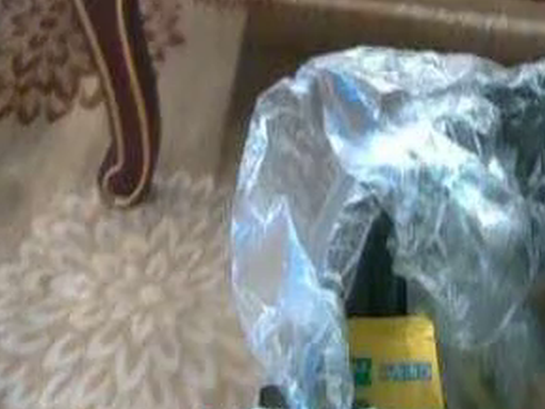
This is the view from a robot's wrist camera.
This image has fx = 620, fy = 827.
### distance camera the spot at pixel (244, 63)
~49.8 inches.

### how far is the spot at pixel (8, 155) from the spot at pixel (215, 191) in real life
~14.0 inches.

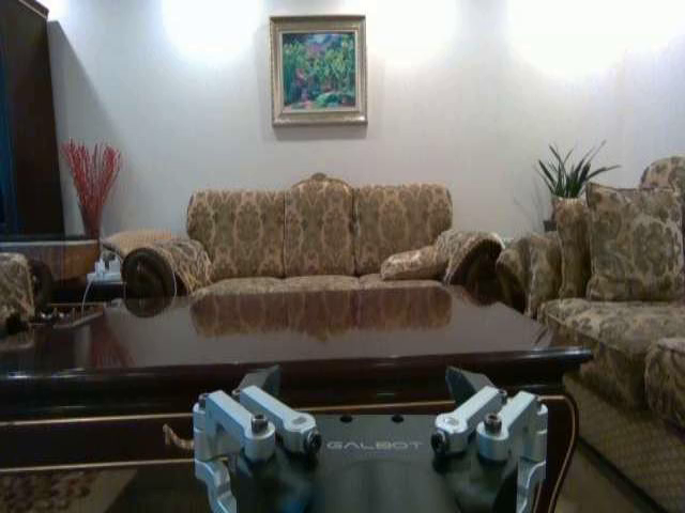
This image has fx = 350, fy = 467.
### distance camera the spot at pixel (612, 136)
~115.4 inches.

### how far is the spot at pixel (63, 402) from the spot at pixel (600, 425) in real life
~70.3 inches.

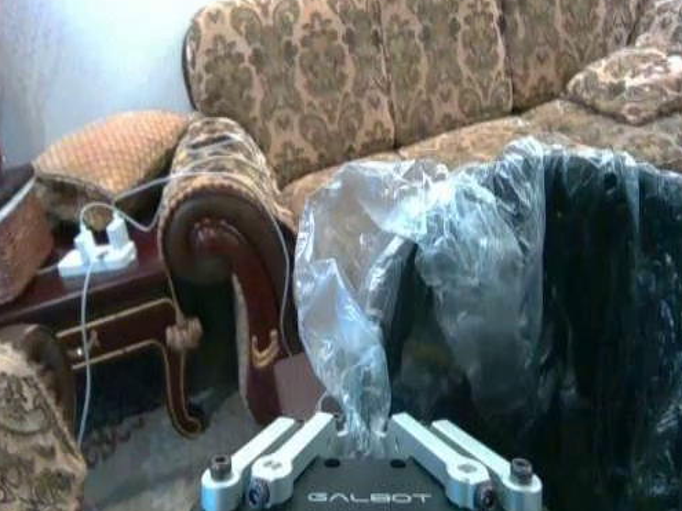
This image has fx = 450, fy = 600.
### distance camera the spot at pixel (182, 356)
~53.3 inches.

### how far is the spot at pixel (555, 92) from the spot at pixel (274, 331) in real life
~55.8 inches.

